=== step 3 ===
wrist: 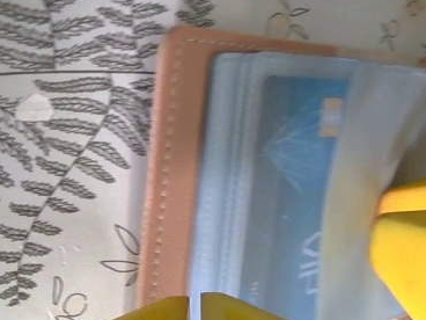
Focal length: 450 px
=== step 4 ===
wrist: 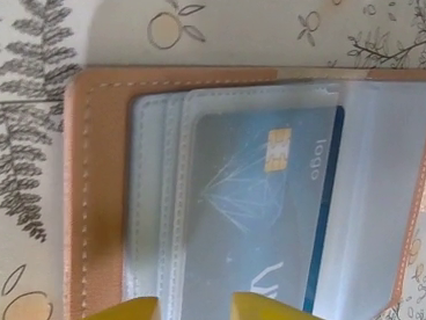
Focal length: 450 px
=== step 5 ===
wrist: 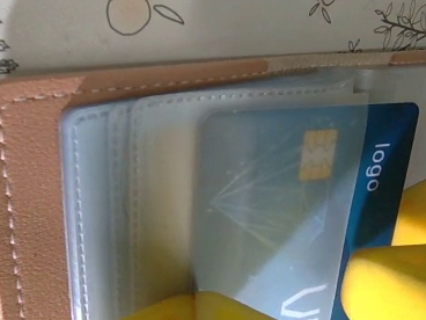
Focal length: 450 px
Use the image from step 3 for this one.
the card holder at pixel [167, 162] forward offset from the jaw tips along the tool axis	28 mm
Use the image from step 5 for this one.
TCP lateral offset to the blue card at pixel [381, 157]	45 mm to the right
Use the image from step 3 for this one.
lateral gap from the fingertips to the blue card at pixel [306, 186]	33 mm to the right
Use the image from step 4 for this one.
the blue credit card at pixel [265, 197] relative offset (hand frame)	18 mm to the right, then 9 mm up, then 32 mm forward
